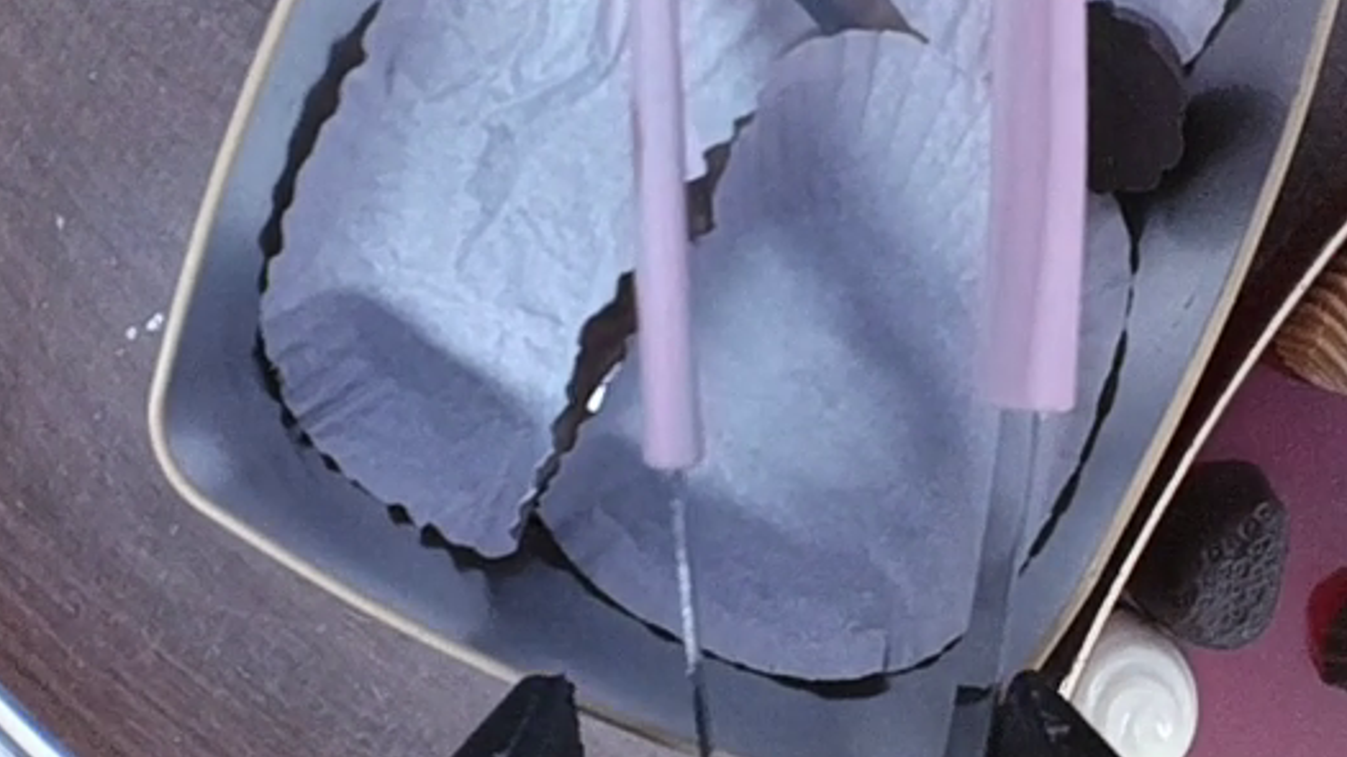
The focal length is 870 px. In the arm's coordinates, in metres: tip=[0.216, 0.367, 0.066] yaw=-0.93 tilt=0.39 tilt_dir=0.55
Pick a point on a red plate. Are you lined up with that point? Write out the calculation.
Red plate: at (1296, 722)
Spot straight below the gripper: (772, 580)
Offset right in the picture ≈ 0.116 m
Offset up in the picture ≈ -0.052 m
Picture right, in the arm's axes = (cos(yaw), sin(yaw)) = (cos(-0.93), sin(-0.93)) = (0.598, -0.802)
Picture up, in the arm's axes = (-sin(yaw), cos(yaw)) = (0.802, 0.598)
Move = offset right × picture right + offset up × picture up = 0.116 × (0.598, -0.802) + (-0.052) × (0.802, 0.598) = (0.028, -0.124) m
Target = tip + move = (0.216, 0.367) + (0.028, -0.124) = (0.244, 0.243) m
Distance to move = √(0.028² + (-0.124)²) = 0.127 m
Lined up (within 0.02 m)? 0.127 ≥ 0.02, so no
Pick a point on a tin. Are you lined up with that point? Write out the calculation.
Tin: at (221, 416)
Spot straight below the gripper: (772, 580)
Offset right in the picture ≈ -0.076 m
Offset up in the picture ≈ 0.033 m
Picture right, in the arm's axes = (cos(yaw), sin(yaw)) = (cos(-0.93), sin(-0.93)) = (0.598, -0.802)
Picture up, in the arm's axes = (-sin(yaw), cos(yaw)) = (0.802, 0.598)
Move = offset right × picture right + offset up × picture up = -0.076 × (0.598, -0.802) + 0.033 × (0.802, 0.598) = (-0.019, 0.081) m
Target = tip + move = (0.216, 0.367) + (-0.019, 0.081) = (0.197, 0.448) m
Distance to move = √((-0.019)² + 0.081²) = 0.083 m
Lined up (within 0.02 m)? 0.083 ≥ 0.02, so no
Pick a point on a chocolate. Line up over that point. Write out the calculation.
Chocolate: at (1209, 547)
Spot straight below the gripper: (772, 580)
Offset right in the picture ≈ 0.075 m
Offset up in the picture ≈ 0.002 m
Picture right, in the arm's axes = (cos(yaw), sin(yaw)) = (cos(-0.93), sin(-0.93)) = (0.598, -0.802)
Picture up, in the arm's axes = (-sin(yaw), cos(yaw)) = (0.802, 0.598)
Move = offset right × picture right + offset up × picture up = 0.075 × (0.598, -0.802) + 0.002 × (0.802, 0.598) = (0.046, -0.059) m
Target = tip + move = (0.216, 0.367) + (0.046, -0.059) = (0.262, 0.308) m
Distance to move = √(0.046² + (-0.059)²) = 0.075 m
Lined up before the move (within 0.02 m)? 0.075 ≥ 0.02, so no
